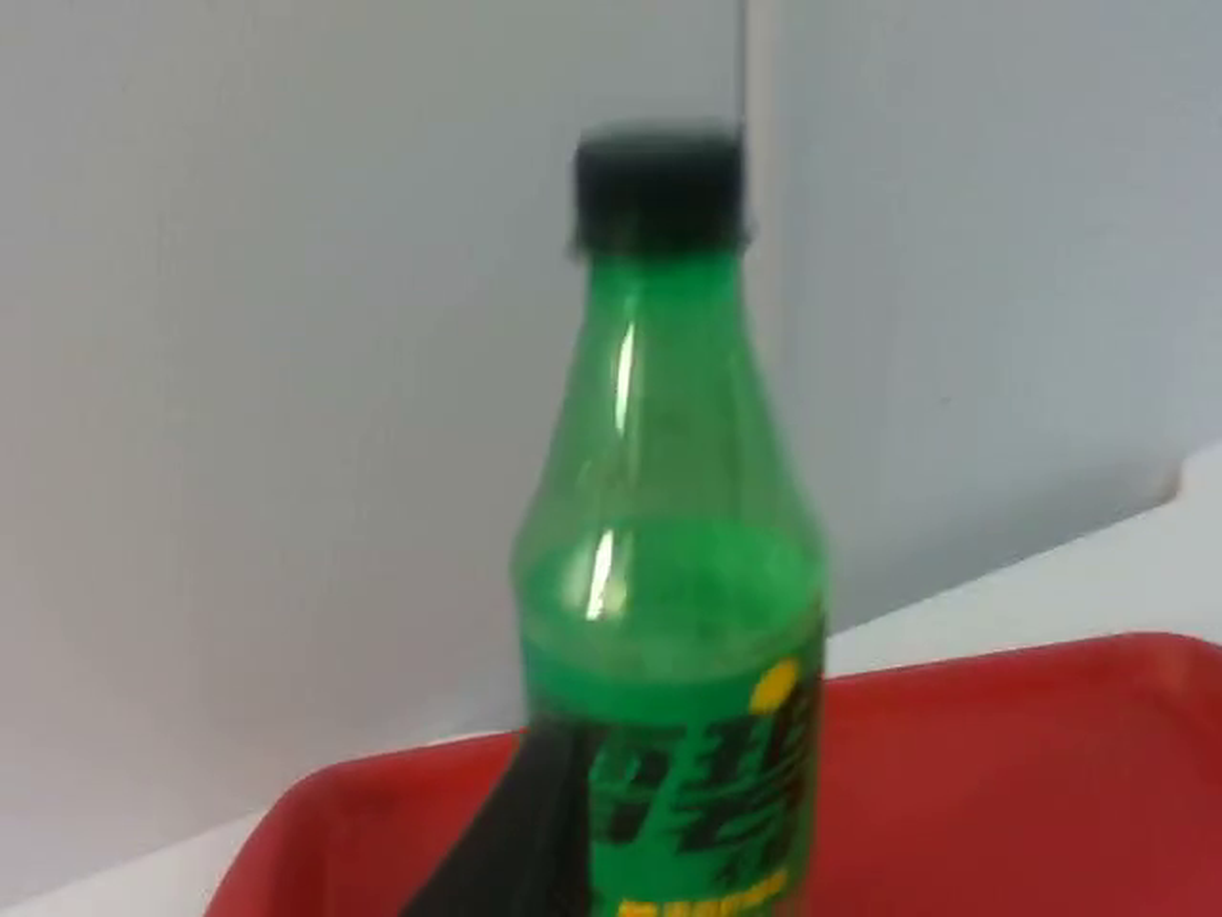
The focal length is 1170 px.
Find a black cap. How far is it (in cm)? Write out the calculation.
Position in the image: (659, 190)
Opposite edges: (577, 192), (743, 188)
Size in pixels = sqrt((743 - 577)^2 + (192 - 188)^2) = 166 px
Actual size: about 2.7 cm
Depth = focal length * actual size / size in pixels = 1170 * 2.7 / 166 = 19.0 cm
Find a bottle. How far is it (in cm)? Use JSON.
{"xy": [669, 549], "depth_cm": 20.6}
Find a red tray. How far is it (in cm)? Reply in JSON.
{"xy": [1033, 782], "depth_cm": 40.2}
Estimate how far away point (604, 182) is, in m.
0.19
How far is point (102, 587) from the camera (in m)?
0.36
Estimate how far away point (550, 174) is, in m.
0.38
